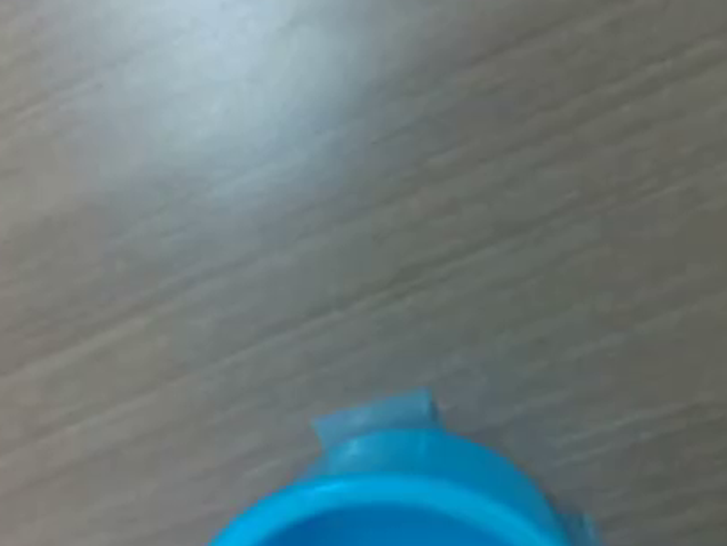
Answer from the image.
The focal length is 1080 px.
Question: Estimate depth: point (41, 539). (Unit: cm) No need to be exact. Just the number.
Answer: 31

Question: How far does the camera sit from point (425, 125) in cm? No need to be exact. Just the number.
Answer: 29

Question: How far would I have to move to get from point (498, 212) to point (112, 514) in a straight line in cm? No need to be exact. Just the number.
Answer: 14

